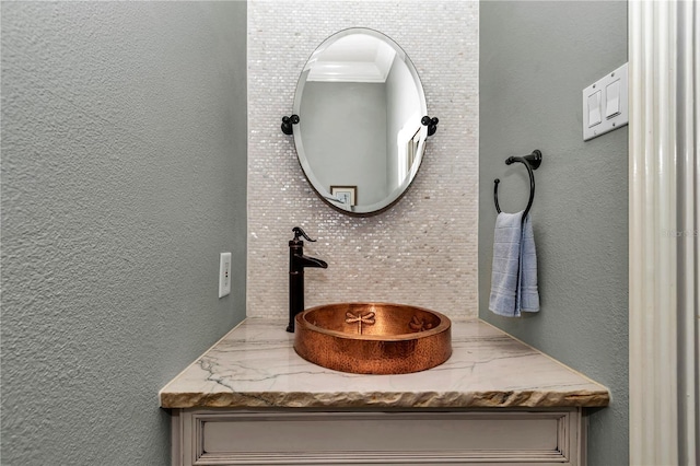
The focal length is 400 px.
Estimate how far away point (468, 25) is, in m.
1.377
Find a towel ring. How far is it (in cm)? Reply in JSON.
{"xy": [529, 166], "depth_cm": 104.8}
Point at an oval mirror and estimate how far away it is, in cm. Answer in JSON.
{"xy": [359, 121], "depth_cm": 134.5}
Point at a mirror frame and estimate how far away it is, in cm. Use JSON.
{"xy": [422, 130], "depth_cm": 133.5}
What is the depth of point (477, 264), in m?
1.369
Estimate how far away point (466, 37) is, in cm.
137.5
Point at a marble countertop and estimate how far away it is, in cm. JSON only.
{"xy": [311, 384], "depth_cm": 83.3}
